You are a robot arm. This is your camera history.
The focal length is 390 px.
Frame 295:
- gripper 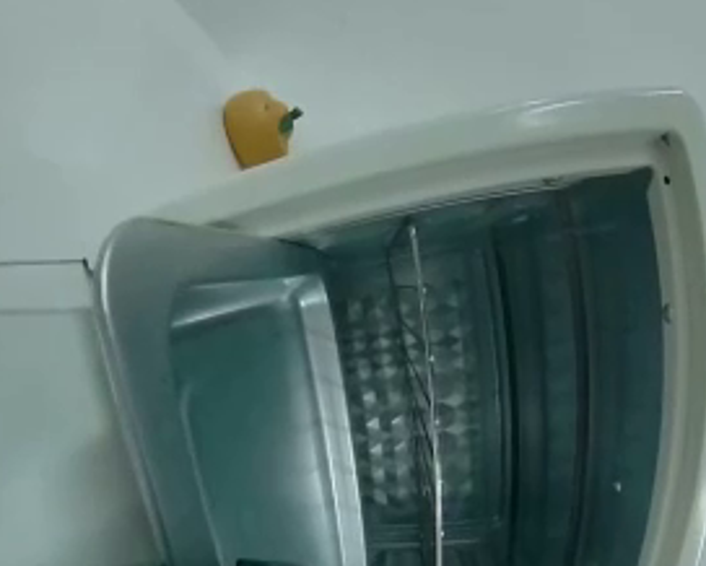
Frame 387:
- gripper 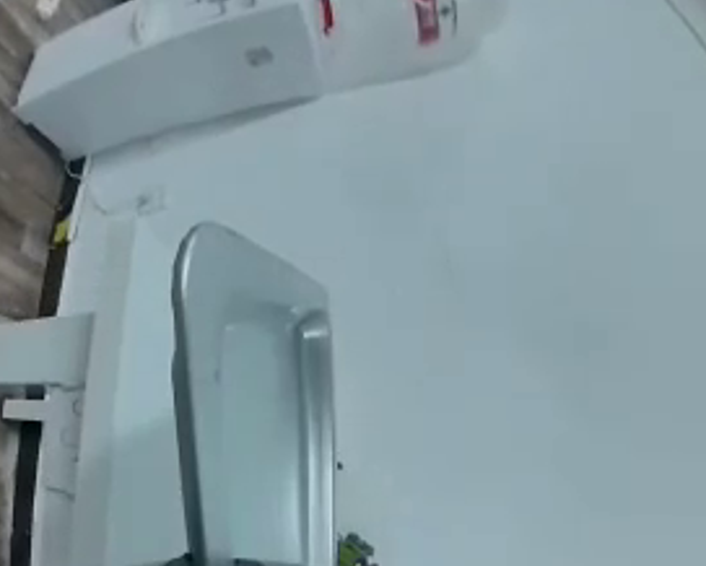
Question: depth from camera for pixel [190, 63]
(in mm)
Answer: about 884mm

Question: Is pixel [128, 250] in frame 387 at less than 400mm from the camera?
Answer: yes

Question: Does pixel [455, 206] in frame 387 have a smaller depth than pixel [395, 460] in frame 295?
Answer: no

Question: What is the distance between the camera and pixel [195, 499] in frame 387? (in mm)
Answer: about 79mm

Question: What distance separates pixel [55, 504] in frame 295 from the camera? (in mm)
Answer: about 98mm

